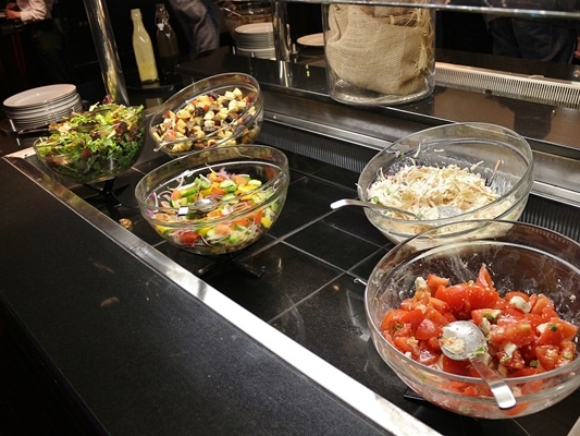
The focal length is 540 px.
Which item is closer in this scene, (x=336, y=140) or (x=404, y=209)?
(x=404, y=209)

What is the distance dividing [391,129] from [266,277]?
488 mm

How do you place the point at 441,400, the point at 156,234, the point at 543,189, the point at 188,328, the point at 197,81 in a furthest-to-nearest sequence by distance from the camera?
1. the point at 197,81
2. the point at 156,234
3. the point at 543,189
4. the point at 188,328
5. the point at 441,400

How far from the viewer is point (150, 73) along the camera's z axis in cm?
205

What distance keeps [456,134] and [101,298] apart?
0.75 metres

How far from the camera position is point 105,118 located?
1.44m

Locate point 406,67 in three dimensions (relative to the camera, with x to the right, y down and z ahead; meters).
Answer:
(0.26, -0.34, 1.21)

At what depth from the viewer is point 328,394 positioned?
69 centimetres

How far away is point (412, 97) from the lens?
1.25 metres

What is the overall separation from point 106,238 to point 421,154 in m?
0.68

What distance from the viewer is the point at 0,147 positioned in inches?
68.4

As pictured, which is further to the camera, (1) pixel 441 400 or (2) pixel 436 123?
(2) pixel 436 123

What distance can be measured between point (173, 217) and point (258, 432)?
48cm

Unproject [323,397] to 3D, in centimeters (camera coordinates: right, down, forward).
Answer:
(4, 23, 69)

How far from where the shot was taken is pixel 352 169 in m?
1.34

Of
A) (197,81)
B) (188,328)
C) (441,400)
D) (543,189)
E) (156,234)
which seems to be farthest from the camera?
(197,81)

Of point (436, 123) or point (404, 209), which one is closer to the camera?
point (404, 209)

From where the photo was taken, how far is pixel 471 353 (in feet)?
2.11

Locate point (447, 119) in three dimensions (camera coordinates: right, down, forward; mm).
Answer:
(330, -206, 1130)

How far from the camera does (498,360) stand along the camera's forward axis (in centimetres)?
65

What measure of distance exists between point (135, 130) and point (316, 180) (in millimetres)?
475

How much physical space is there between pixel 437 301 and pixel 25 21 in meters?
3.80

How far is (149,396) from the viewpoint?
725 millimetres
